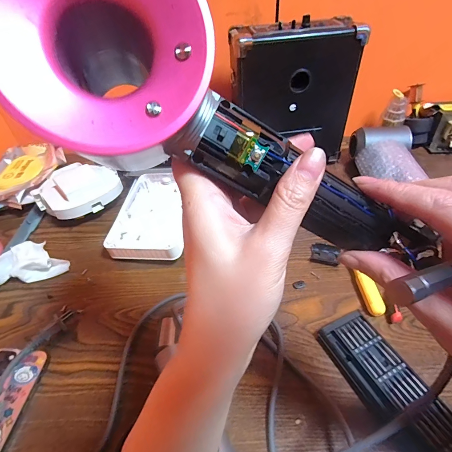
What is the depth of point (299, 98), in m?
0.51
